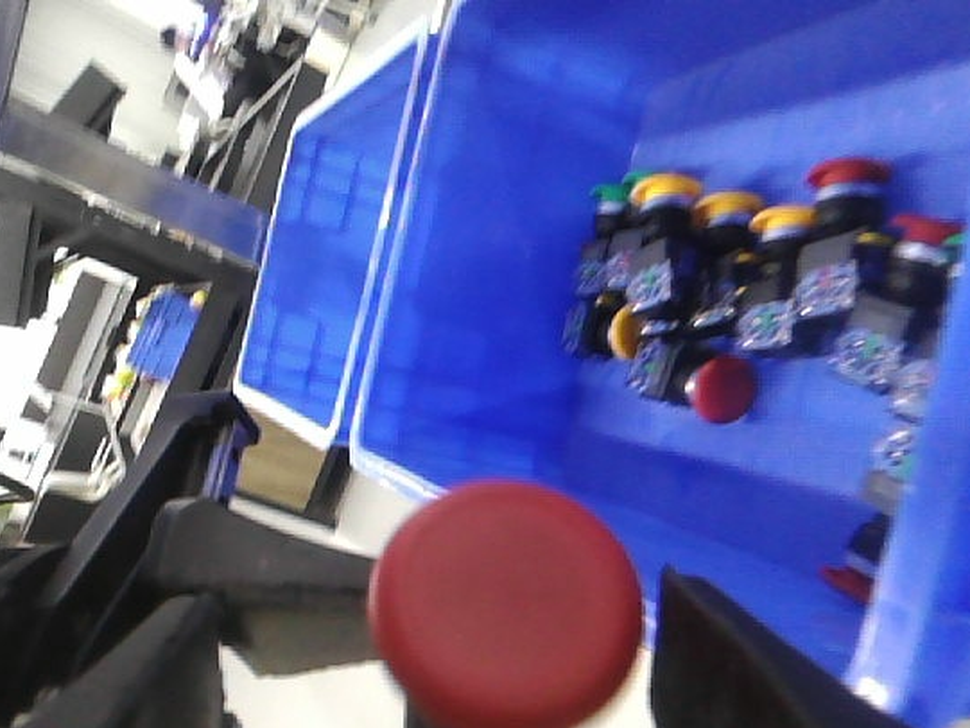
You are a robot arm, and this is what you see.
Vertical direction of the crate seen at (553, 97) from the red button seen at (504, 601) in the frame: up
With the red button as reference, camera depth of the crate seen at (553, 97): farther.
